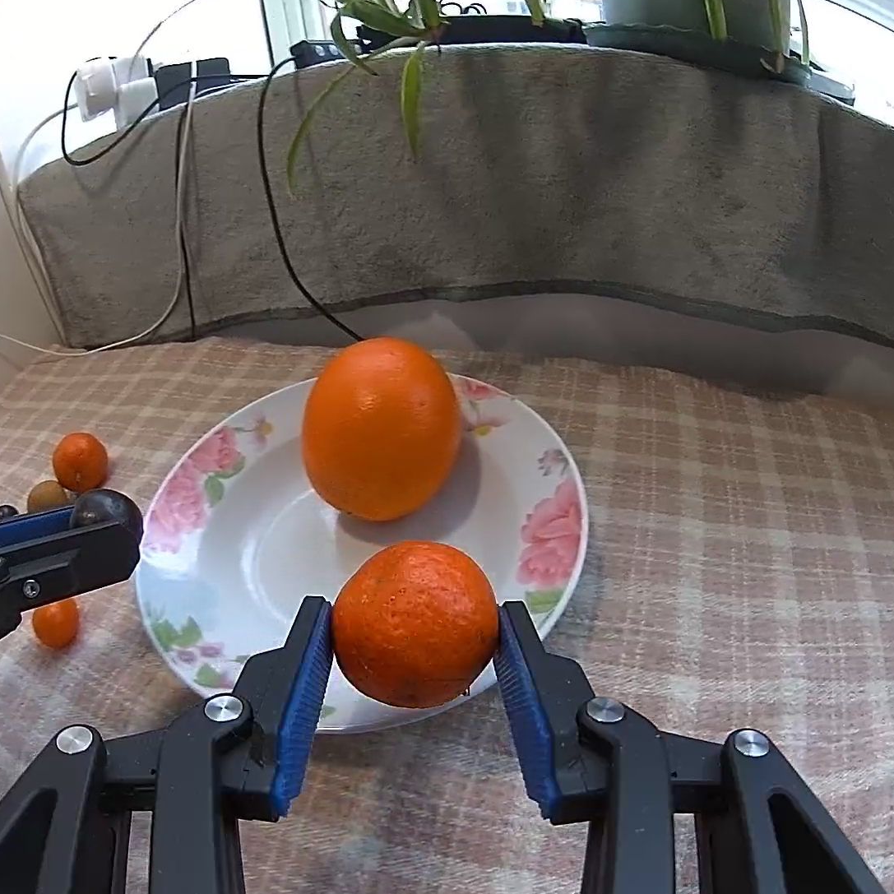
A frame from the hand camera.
If rows were numbered upward starting from the bottom edge, which of the large smooth orange @ 381,427 or the small mandarin @ 415,624 would be in a lower-numbered row?
the small mandarin
If y counts upward from the bottom of the image, does min(y of the large smooth orange @ 381,427, y of the small mandarin @ 415,624) equal the y of the large smooth orange @ 381,427?
no
